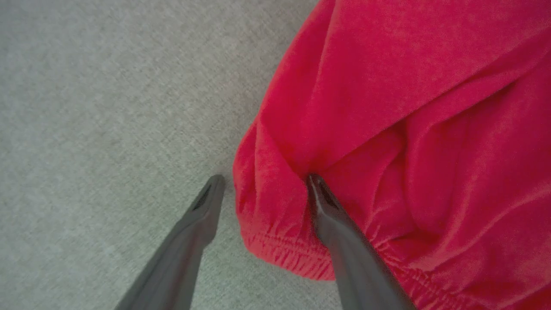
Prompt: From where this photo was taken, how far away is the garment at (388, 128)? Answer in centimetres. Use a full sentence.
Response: The depth of the garment at (388, 128) is 10.0 centimetres.

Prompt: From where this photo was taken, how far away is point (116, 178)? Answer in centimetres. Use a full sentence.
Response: The depth of point (116, 178) is 9.9 centimetres.

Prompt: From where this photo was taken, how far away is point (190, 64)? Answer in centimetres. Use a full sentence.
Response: The depth of point (190, 64) is 9.9 centimetres.

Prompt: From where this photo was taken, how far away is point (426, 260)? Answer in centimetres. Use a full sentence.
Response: The depth of point (426, 260) is 9.7 centimetres.

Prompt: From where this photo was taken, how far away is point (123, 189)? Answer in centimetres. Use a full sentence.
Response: The depth of point (123, 189) is 9.9 centimetres.

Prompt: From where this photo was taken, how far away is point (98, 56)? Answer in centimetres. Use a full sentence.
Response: The depth of point (98, 56) is 9.8 centimetres.

